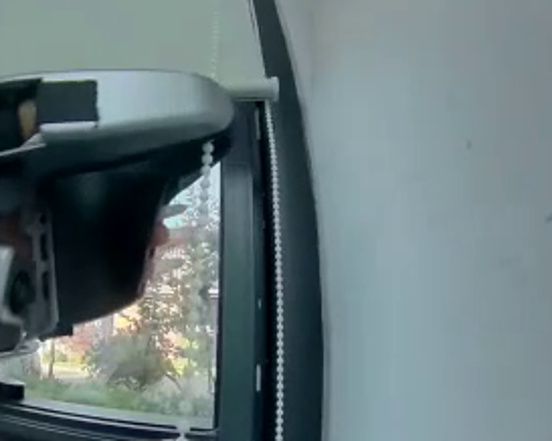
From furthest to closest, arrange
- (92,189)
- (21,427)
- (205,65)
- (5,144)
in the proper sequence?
(205,65) → (21,427) → (92,189) → (5,144)

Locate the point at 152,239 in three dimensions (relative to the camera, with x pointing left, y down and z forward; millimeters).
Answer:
(53, 7, 127)

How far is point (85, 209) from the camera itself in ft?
0.380

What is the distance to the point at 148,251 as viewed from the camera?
0.127 m

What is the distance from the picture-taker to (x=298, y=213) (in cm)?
27.5

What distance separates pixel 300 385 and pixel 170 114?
0.665ft

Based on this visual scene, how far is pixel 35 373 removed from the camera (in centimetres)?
26.3

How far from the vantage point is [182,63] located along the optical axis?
12.69 inches

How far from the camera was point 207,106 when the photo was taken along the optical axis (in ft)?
0.394

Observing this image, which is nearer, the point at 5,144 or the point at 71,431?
the point at 5,144

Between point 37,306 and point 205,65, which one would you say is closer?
point 37,306

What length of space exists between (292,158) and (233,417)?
240mm

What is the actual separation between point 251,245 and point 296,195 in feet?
0.205

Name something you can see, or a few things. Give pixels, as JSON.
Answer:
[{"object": "window", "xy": [140, 328]}]

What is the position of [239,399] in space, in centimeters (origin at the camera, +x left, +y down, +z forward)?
(2.5, 15.3, 23.4)

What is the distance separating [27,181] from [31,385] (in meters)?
0.338

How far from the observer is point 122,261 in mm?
124

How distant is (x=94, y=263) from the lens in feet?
0.390
